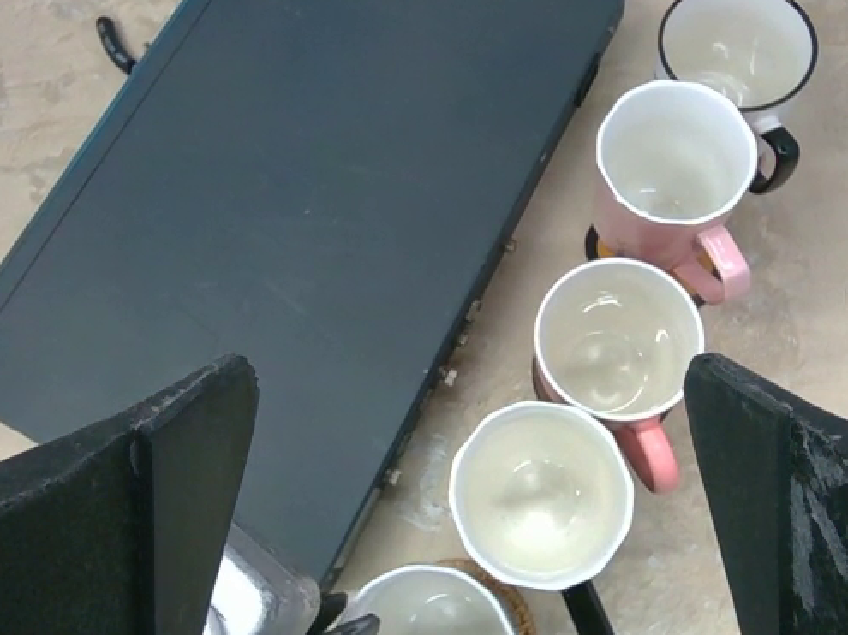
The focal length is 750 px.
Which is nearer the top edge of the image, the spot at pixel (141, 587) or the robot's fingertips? The robot's fingertips
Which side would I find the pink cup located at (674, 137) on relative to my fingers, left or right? Right
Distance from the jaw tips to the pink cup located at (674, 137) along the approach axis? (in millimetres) ~240 mm
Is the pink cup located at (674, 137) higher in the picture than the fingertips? Yes
